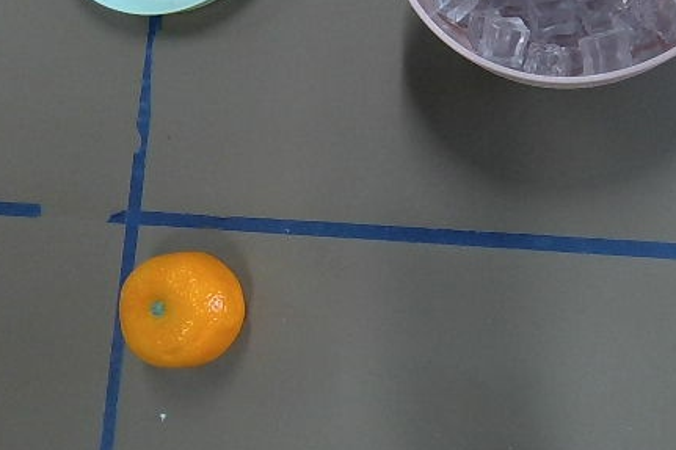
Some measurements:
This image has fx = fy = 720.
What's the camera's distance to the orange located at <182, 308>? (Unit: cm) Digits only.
43

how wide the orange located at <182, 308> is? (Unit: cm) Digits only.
7

